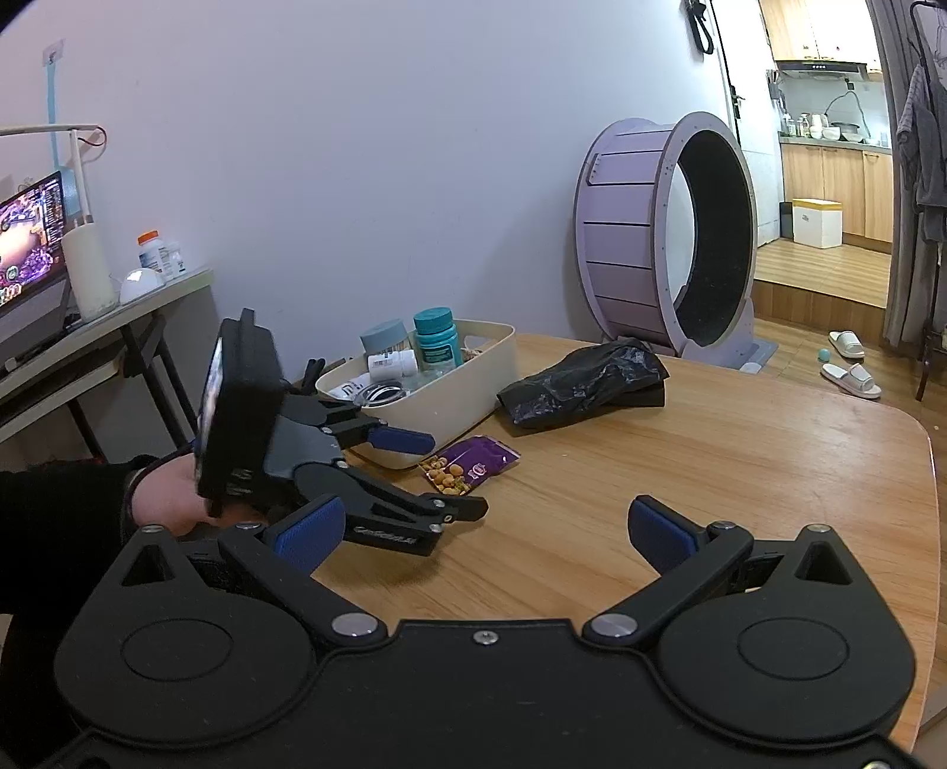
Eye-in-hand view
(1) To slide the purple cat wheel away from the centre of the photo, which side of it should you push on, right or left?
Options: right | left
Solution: left
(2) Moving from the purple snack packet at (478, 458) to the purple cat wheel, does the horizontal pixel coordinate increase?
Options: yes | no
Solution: yes
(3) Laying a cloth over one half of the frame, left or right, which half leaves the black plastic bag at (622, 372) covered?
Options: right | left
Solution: right
